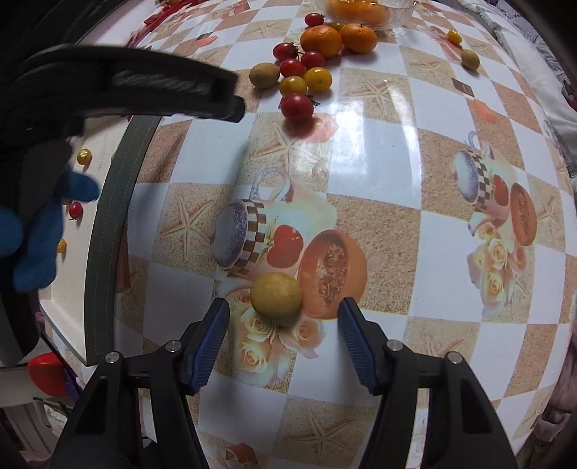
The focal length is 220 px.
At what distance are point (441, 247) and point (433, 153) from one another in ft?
0.221

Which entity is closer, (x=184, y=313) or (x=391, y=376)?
(x=391, y=376)

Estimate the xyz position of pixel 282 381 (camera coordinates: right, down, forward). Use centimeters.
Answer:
(-0.1, 8.7, 12.4)

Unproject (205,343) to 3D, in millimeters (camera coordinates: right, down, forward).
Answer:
(-31, 39, 79)

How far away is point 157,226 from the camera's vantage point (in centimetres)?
15.9

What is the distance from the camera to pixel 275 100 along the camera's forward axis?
15.3cm

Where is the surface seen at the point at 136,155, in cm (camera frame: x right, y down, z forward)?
(-14.0, -8.7, 16.5)

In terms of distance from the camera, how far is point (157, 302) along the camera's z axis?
5.93 inches

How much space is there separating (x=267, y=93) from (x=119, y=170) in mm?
147

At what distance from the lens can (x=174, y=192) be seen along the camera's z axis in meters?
0.159

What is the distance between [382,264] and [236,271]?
0.091 meters

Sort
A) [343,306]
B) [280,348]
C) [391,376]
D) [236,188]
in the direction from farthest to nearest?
1. [236,188]
2. [280,348]
3. [343,306]
4. [391,376]

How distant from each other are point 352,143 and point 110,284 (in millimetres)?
235

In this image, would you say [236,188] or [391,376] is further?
[236,188]

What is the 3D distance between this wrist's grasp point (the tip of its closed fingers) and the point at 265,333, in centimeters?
2.2

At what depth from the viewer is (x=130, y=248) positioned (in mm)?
164

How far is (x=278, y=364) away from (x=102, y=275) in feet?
0.550

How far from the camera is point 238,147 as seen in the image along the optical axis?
0.153 meters

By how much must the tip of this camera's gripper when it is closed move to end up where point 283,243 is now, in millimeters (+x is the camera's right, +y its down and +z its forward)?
(-1, -38, 7)

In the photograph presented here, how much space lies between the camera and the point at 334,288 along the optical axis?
0.414 ft

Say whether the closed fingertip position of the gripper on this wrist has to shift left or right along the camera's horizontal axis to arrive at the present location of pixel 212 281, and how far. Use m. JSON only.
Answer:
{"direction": "left", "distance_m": 0.049}

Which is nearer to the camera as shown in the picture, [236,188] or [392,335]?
[392,335]

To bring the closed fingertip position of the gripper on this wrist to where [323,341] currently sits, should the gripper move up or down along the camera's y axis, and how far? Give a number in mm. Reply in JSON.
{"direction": "down", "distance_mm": 20}

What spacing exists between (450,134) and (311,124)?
11.3 cm

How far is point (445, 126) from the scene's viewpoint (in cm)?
12.1

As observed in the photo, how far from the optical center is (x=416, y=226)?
12.0 centimetres

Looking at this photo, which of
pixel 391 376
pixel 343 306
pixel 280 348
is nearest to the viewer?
pixel 391 376
